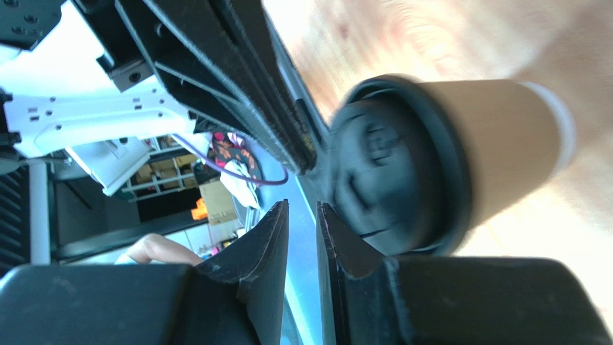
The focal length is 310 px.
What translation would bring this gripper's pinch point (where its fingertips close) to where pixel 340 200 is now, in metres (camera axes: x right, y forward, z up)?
(0.019, 0.002, 0.003)

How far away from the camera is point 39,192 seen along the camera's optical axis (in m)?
3.781

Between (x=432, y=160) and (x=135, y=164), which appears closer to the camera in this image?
(x=432, y=160)

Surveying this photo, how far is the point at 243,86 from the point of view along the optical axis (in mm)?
114

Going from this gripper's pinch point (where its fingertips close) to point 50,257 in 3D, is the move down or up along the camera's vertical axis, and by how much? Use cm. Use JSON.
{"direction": "down", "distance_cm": 98.0}

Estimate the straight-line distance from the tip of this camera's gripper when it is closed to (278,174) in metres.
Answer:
0.495

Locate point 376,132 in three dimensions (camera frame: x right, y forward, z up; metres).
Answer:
(0.029, 0.121, 0.015)

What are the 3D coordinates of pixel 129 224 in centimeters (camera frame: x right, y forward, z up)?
(-232.6, 412.2, -71.3)

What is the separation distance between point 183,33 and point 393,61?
0.644ft

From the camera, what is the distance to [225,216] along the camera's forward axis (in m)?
3.653

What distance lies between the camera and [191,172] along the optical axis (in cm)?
445.4

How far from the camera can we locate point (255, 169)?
2.615 feet

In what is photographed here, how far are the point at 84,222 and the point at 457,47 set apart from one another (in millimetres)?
4861

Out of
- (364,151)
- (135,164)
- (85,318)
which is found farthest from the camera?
(135,164)

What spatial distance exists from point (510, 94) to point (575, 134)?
0.044 metres

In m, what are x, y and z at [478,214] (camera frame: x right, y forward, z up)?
(0.068, 0.119, -0.017)

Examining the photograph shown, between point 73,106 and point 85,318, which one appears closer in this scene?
point 85,318

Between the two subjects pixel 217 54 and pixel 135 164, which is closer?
pixel 217 54

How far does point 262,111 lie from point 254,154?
66.6 cm

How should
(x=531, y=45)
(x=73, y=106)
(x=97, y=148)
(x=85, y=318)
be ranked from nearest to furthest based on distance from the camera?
(x=85, y=318)
(x=531, y=45)
(x=73, y=106)
(x=97, y=148)

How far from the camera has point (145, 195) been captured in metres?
4.278

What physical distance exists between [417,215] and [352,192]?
3.5 centimetres

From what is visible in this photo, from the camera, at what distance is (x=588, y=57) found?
138mm

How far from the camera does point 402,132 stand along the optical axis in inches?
4.36

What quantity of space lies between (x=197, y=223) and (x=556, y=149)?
4.182 meters

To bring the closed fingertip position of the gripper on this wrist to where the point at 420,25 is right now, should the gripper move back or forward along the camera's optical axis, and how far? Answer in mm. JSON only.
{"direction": "forward", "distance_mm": 70}

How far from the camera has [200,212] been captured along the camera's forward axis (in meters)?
3.859
